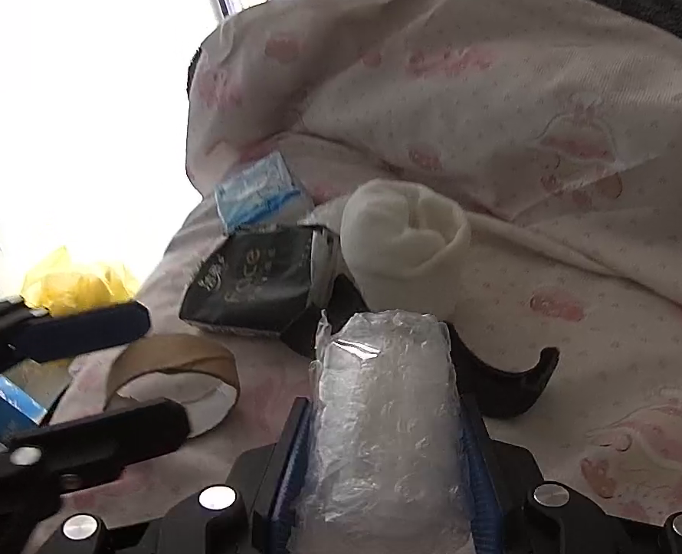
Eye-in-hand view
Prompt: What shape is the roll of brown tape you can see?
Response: Round, like a ring

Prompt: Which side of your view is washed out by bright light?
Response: The left side, towards the top

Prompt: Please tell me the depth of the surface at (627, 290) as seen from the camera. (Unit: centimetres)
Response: 19.4 centimeters.

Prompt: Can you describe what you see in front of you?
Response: A gripper is holding something wrapped in clear bubble wrap above a pale fabric with a pink pattern. On the fabric are a rolled white cloth item, a black box with light lettering, a blue-and-white packet, a curved black object and a roll of brown tape. Something yellow that looks like a plastic bag is at the left, near a very bright area.

